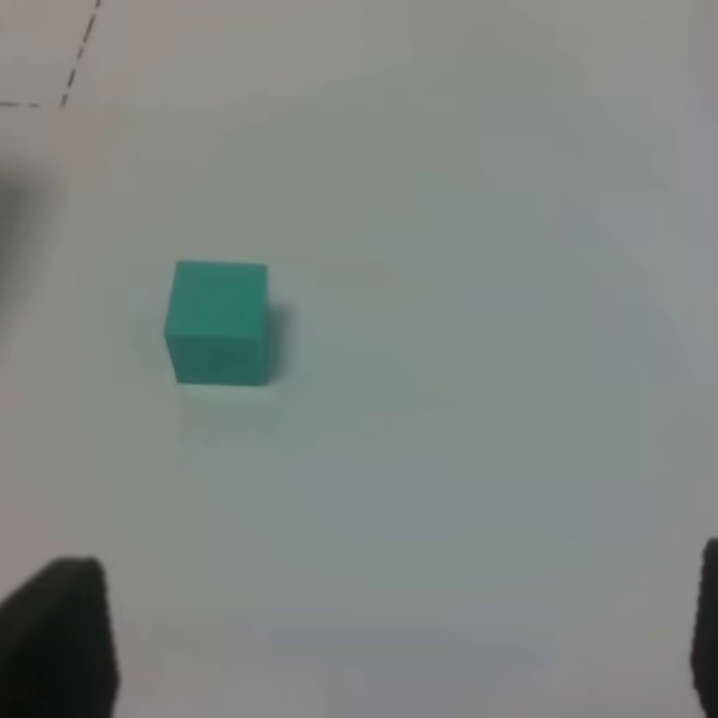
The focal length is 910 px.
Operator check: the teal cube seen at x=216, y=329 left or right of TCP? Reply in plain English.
In the photo, the teal cube seen at x=216, y=329 is found to the left of the gripper.
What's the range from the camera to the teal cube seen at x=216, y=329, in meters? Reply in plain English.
In camera coordinates, the teal cube seen at x=216, y=329 has a depth of 0.374 meters.
